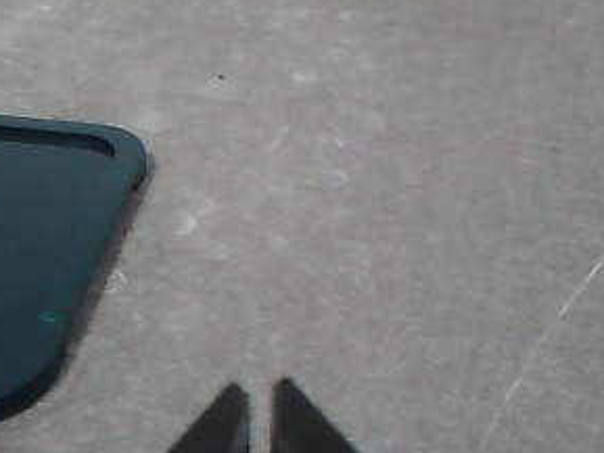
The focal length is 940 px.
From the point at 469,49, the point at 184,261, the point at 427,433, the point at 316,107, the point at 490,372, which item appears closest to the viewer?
the point at 427,433

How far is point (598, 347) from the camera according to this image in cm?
31.9

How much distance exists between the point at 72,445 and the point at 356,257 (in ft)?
0.42

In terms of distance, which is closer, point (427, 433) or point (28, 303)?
point (427, 433)

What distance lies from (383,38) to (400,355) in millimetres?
248

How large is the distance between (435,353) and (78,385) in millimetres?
114

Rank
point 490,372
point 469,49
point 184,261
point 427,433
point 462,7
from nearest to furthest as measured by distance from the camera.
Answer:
1. point 427,433
2. point 490,372
3. point 184,261
4. point 469,49
5. point 462,7

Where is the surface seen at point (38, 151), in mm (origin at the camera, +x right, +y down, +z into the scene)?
(-108, -31, 382)

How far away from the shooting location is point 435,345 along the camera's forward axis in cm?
31.2

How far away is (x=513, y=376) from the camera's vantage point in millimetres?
304

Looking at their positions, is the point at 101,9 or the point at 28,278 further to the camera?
the point at 101,9

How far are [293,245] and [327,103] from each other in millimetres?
114

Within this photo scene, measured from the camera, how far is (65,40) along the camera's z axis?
476mm

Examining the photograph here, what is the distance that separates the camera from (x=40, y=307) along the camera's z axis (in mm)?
304

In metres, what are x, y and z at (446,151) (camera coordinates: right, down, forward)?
(0.063, -0.033, 0.415)

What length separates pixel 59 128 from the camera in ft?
1.29

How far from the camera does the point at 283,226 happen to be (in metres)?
0.36

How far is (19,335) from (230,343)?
0.218ft

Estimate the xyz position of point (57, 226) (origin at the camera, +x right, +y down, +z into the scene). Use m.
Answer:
(-0.089, 0.000, 0.341)

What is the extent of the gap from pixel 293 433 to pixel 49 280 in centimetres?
22.8

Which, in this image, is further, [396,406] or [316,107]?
[316,107]

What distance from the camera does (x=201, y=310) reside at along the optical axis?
1.037ft

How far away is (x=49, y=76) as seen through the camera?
0.44 metres
